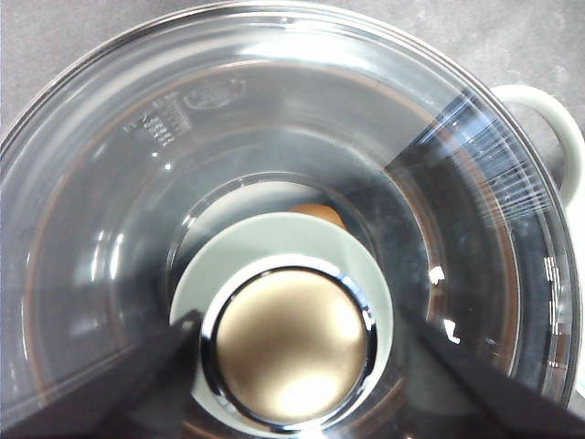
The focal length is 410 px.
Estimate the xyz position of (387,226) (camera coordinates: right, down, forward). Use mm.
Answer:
(51, 5, 256)

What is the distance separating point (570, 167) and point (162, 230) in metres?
0.219

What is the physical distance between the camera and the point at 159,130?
19.3 cm

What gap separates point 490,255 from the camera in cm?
19.3

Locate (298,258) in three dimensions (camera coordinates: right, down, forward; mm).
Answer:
(-2, 10, 108)

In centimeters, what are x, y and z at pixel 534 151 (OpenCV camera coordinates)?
(9.5, -2.8, 17.3)

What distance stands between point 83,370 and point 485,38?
1.141ft

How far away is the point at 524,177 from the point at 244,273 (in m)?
0.130

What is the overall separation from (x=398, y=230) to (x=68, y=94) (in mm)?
183

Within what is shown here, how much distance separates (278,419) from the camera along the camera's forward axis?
105 mm

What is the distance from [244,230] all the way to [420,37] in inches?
10.28

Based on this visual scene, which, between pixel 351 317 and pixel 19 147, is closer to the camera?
pixel 351 317

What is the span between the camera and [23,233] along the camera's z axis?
16.5cm

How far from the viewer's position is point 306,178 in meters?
0.261

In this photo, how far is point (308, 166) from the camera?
0.841 ft

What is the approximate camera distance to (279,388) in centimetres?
10.6

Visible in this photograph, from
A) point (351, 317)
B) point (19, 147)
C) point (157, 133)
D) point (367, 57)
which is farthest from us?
point (157, 133)

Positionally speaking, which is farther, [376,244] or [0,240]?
[376,244]

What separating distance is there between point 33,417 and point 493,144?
17.7 centimetres

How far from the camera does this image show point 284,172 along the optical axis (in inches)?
10.21

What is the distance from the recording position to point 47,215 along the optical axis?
17.2cm

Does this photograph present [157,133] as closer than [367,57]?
No

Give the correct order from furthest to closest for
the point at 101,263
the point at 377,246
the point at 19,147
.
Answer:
the point at 377,246 > the point at 101,263 > the point at 19,147
